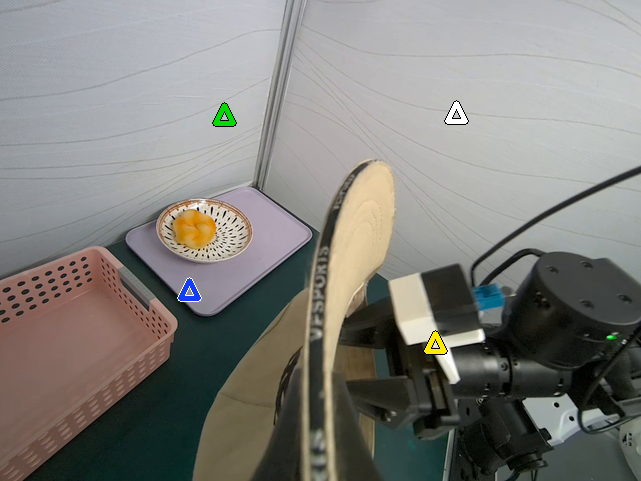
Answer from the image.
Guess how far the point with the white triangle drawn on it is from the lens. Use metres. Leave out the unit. 0.565
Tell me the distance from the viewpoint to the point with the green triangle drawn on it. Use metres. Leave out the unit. 0.652
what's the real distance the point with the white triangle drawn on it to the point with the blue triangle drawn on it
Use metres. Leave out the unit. 0.644
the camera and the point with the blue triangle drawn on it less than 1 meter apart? yes
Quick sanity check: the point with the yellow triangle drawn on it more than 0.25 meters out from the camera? no
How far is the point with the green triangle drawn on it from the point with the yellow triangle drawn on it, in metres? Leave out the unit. 0.664
